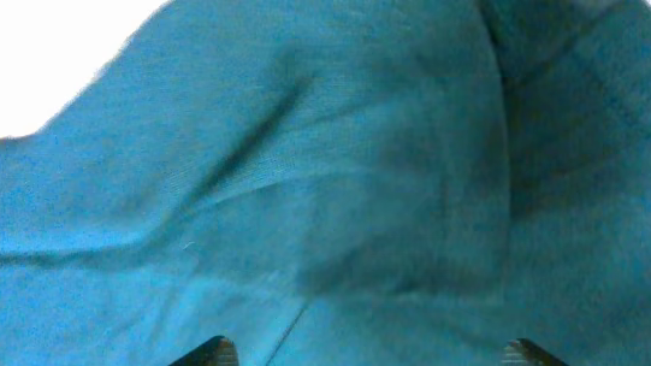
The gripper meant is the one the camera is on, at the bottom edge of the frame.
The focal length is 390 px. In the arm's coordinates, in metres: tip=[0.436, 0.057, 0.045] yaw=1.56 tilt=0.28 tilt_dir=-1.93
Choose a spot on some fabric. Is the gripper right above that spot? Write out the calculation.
Fabric: at (373, 186)
Where the gripper would land: (405, 266)
Offset right in the picture ≈ -0.012 m
Offset up in the picture ≈ 0.029 m
Picture right, in the arm's axes = (cos(yaw), sin(yaw)) = (cos(1.56), sin(1.56)) = (0.011, 1.000)
Picture up, in the arm's axes = (-sin(yaw), cos(yaw)) = (-1.000, 0.011)
Move = offset right × picture right + offset up × picture up = -0.012 × (0.011, 1.000) + 0.029 × (-1.000, 0.011) = (-0.029, -0.012) m
Target = tip + move = (0.436, 0.057) + (-0.029, -0.012) = (0.407, 0.045) m
Length of the move = √((-0.029)² + (-0.012)²) = 0.031 m
Lined up (within 0.02 m)? 0.031 ≥ 0.02, so no
